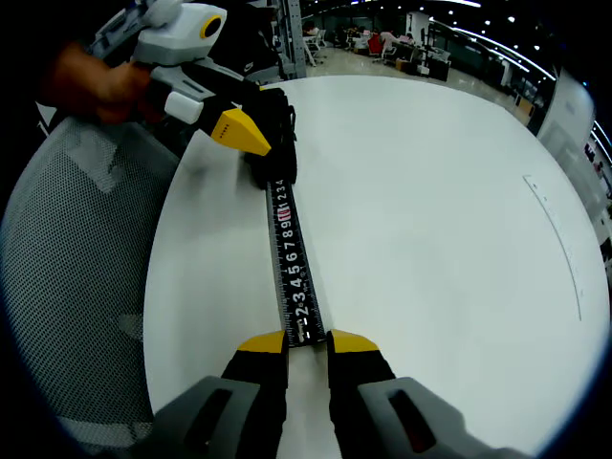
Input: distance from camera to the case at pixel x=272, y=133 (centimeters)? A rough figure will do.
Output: 15 centimeters
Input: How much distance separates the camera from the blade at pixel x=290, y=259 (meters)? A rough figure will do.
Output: 0.15 meters
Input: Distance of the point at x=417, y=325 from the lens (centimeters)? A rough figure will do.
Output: 12 centimeters
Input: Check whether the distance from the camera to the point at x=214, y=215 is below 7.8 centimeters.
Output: no
